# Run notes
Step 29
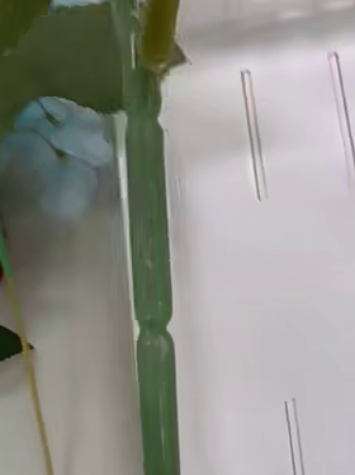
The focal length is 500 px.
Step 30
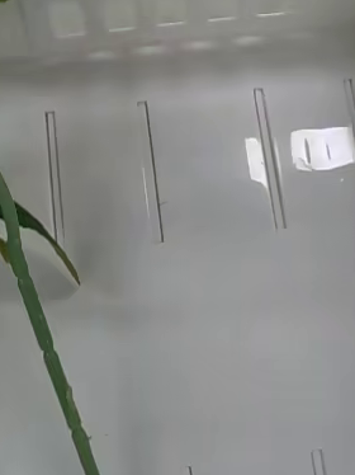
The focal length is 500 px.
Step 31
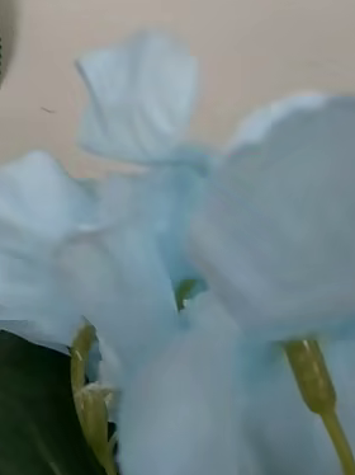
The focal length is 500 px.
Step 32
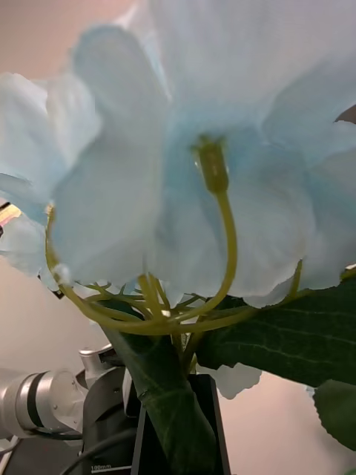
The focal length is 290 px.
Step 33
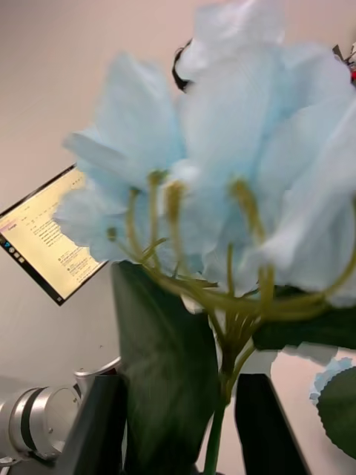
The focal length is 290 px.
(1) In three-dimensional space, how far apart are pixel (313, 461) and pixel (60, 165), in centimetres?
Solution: about 223.1 cm
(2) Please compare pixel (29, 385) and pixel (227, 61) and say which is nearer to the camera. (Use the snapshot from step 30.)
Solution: pixel (29, 385)
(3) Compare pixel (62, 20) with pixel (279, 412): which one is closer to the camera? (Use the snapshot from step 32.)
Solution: pixel (279, 412)
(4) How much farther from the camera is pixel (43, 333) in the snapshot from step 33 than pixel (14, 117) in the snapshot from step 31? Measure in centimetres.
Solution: 226.5 cm
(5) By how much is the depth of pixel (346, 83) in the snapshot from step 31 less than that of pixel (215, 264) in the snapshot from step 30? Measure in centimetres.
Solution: 5.7 cm
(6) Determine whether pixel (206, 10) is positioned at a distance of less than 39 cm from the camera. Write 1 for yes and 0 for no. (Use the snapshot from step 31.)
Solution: 1
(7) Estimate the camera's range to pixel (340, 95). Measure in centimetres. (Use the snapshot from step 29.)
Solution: about 26.7 cm
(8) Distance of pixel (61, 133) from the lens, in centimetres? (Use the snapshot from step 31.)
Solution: about 18.4 cm
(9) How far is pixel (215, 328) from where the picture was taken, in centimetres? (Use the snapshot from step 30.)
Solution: about 23.1 cm
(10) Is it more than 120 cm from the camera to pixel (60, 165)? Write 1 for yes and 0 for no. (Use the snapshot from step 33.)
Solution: 1
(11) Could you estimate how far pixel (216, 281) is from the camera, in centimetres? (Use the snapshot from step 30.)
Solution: about 23.6 cm
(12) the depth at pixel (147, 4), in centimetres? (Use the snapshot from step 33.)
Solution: about 198.1 cm
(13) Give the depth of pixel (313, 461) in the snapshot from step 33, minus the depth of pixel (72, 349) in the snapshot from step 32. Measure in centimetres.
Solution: -223.4 cm
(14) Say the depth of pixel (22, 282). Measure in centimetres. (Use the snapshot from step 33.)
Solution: about 229.8 cm
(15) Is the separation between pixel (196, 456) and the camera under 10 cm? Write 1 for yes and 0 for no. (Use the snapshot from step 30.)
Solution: 0
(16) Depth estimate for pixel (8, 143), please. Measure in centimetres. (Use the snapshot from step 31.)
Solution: about 18.5 cm
